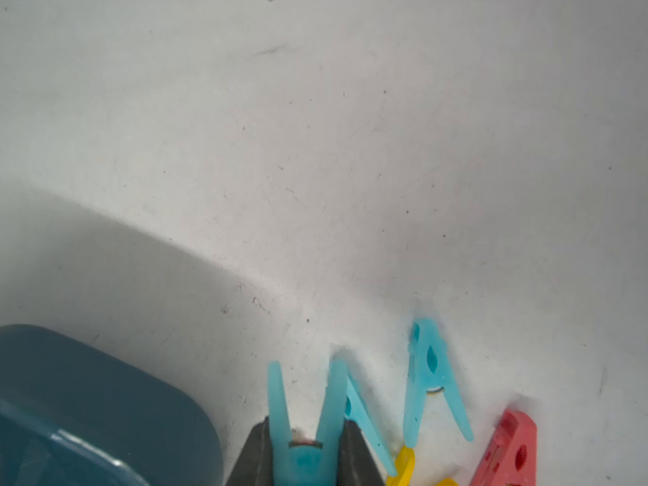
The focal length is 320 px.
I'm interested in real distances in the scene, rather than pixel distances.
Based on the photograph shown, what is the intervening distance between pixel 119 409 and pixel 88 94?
138 mm

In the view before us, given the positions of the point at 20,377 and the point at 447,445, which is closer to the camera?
the point at 20,377

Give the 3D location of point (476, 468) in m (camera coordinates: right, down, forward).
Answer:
(0.074, 0.103, 0.155)

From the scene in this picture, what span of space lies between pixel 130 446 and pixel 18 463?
11.1cm

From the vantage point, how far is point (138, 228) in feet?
0.504

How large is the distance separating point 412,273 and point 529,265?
0.054m

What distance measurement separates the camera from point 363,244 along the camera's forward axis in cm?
15.4

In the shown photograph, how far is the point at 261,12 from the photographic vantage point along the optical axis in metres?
0.154

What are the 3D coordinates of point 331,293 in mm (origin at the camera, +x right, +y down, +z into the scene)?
(3, 23, 154)

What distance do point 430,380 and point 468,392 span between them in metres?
0.026

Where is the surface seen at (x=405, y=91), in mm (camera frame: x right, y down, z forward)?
(38, -66, 154)

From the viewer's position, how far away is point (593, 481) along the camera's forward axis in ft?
0.505

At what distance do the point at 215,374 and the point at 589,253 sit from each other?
0.186 meters

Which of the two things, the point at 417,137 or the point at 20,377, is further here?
the point at 417,137

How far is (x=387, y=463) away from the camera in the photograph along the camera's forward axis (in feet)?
0.479

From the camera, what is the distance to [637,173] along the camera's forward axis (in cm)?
15.3

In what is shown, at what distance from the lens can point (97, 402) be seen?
116 millimetres

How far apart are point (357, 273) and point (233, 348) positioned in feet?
0.230

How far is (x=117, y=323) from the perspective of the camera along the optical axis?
0.154m

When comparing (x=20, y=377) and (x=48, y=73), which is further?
(x=48, y=73)

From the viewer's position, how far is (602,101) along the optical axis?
15.3 centimetres
